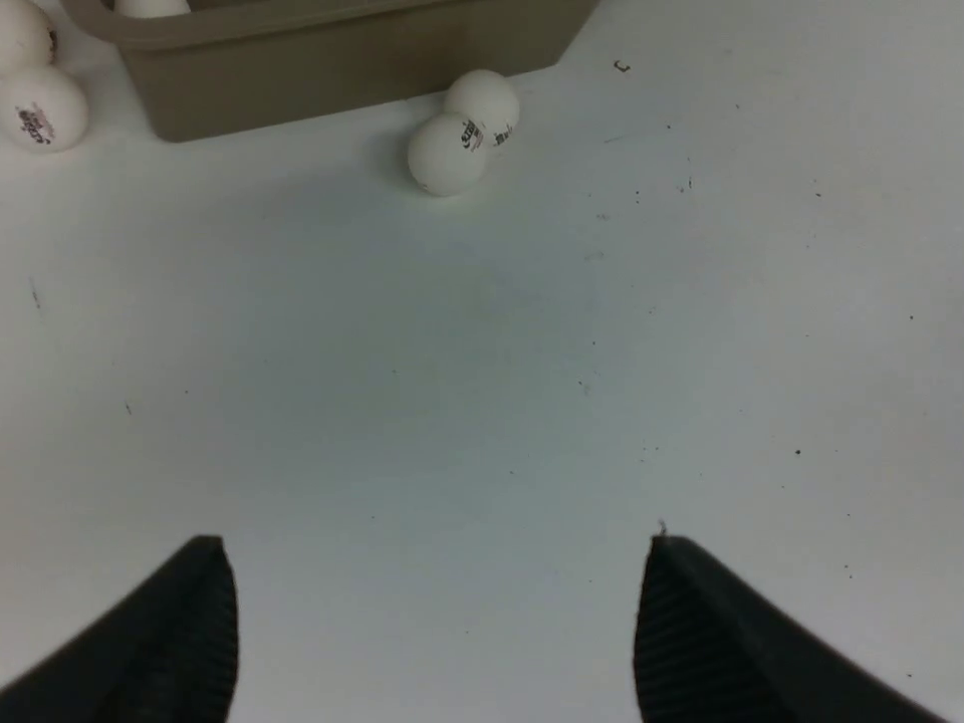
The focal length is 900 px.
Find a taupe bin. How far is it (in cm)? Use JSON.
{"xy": [248, 63], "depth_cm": 40.9}
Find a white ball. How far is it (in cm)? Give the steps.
Position in the image: (480, 93)
Endpoints: (456, 80), (516, 124)
Apparent size = sqrt((516 - 456)^2 + (124 - 80)^2) = 74 px
Actual size: about 3.8 cm
Distance = focal length * actual size / apparent size = 900 * 3.8 / 74 = 46.2 cm
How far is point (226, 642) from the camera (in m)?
0.11
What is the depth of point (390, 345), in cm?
40.7
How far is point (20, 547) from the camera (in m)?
0.33
